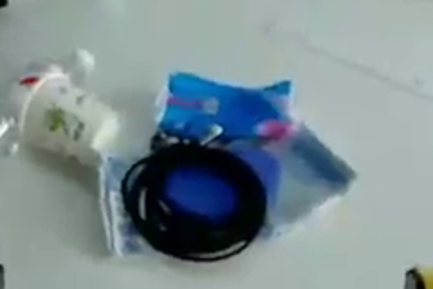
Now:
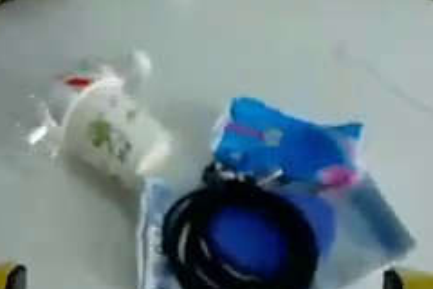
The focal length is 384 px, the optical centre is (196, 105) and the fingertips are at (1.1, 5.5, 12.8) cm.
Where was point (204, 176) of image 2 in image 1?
[152, 144]
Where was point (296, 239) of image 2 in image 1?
[246, 187]
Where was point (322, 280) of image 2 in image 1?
[273, 218]
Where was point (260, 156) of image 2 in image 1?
[201, 121]
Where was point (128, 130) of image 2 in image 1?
[79, 112]
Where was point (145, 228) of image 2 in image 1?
[106, 194]
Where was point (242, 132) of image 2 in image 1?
[182, 104]
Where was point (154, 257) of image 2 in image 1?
[118, 219]
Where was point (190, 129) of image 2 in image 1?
[134, 107]
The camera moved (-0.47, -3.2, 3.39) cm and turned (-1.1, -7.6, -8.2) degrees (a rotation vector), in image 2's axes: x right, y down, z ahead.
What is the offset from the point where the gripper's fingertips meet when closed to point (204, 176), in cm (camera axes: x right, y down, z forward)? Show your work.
Match in image 1: (152, 144)
Lens distortion: small
With the camera's turn undone = (152, 144) rotated by (1.1, 7.6, 8.2) degrees = (198, 133)
Shift in y = 133 - 176 = -43 px
Pixels from centre = 133 - 105 = 28 px
Depth = (focal length * move down - pixels from centre * move ahead) / shift = (384 * (-3.2) - 28 * 3.39) / (-43) = (-1228.8 - 94.92) / (-43) = -1323.72 / (-43) = 30.8 cm
Right of the camera = (x - centre x) * depth / focal length = (204 - 196) * 30.8 / 384 = 0.6 cm
Down from the camera = (y - centre y) * depth / focal length = (176 - 105) * 30.8 / 384 = 5.7 cm
From the fingertips = (right, down, depth) - fingertips = (0.6, 5.7, 30.8) - (1.1, 5.5, 12.8) = (-0.5, 0.2, 18.0) cm
Between the fingers? no
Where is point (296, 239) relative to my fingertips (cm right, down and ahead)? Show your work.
Match in image 1: (246, 187)
Lens distortion: too large to triangulate
Estimated depth ≈ 26.5 cm
Right of the camera ≈ 7.4 cm
Down from the camera ≈ 9.9 cm
From the fingertips = (right, down, depth) - fingertips = (7.4, 9.9, 26.5) - (1.1, 5.5, 12.8) = (6.3, 4.4, 13.7) cm
Between the fingers? no
